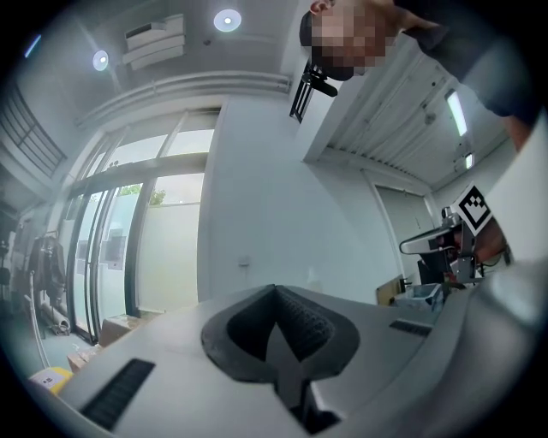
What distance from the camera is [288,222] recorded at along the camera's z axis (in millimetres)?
1231

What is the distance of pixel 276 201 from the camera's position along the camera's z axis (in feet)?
4.25

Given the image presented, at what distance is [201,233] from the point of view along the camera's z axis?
1011 millimetres

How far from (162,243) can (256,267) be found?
110.9 centimetres

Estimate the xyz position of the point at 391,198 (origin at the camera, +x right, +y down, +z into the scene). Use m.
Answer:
(2.411, -0.475, 2.026)

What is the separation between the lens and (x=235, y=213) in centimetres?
116.1

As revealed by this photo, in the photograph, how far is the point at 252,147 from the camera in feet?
4.99

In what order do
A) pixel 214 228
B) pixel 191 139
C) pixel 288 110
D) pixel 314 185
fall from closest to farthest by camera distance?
pixel 214 228 → pixel 314 185 → pixel 191 139 → pixel 288 110

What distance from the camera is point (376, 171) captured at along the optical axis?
1.87 meters

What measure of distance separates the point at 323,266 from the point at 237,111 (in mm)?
2716

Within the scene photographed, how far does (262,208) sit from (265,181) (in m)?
0.33

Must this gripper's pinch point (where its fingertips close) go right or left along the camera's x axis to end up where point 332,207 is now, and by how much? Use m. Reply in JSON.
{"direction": "right", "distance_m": 0.701}

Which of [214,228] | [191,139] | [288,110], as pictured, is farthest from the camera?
[288,110]

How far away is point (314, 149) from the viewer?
4.662 ft

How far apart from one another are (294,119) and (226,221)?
232.0cm

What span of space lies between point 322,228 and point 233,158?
127.8 cm

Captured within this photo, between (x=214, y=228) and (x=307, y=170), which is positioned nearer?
(x=214, y=228)

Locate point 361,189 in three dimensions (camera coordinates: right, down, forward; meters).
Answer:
(1.353, -0.485, 1.688)

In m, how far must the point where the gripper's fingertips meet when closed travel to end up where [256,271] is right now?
0.98

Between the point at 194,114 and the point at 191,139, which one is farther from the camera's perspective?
the point at 194,114

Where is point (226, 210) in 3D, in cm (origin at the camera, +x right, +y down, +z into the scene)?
(-42.1, -9.9, 115.2)

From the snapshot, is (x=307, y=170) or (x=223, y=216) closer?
(x=223, y=216)

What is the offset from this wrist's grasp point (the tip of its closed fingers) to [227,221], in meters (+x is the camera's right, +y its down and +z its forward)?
(-0.407, -0.049, 1.008)

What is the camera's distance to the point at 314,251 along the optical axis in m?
1.18

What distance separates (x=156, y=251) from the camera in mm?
1123

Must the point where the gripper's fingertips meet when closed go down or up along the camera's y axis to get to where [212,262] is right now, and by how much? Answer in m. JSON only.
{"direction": "down", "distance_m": 0.277}

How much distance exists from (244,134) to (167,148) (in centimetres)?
136.5
